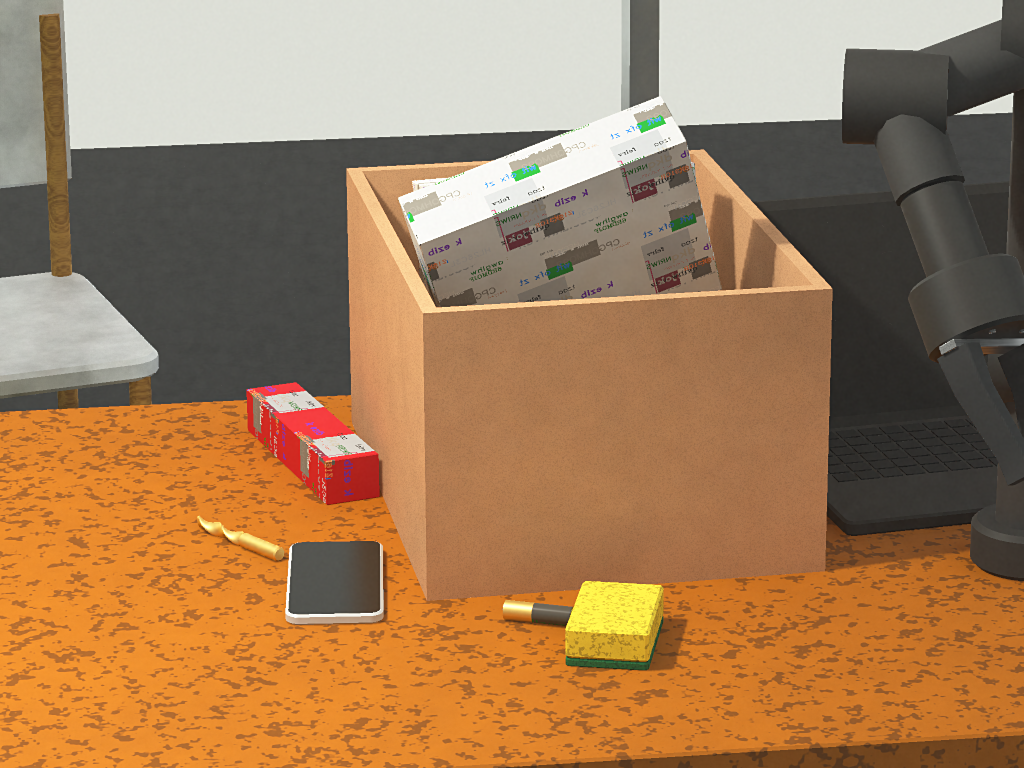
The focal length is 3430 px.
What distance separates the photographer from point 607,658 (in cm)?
237.6

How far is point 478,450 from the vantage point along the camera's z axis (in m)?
2.468

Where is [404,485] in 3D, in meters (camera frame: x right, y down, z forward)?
(-0.081, 0.076, 2.577)

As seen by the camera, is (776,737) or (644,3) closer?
(776,737)

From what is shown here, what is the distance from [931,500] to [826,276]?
247 mm

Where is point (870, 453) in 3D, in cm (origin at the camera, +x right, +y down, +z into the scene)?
(28.8, 5.6, 275.3)

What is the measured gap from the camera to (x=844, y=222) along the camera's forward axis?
2815 mm

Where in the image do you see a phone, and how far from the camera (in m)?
(335, 583), 2.509 m

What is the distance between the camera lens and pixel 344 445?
2706 mm

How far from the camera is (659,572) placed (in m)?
2.524

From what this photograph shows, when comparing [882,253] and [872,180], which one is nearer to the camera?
[882,253]

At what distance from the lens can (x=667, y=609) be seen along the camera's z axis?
8.137ft

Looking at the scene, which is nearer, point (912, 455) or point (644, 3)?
point (912, 455)

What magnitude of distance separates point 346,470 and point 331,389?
2939 mm

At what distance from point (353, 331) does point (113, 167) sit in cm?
419.6

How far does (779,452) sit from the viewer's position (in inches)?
98.87

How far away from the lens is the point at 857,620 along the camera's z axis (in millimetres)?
2459

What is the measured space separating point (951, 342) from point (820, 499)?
0.323 metres
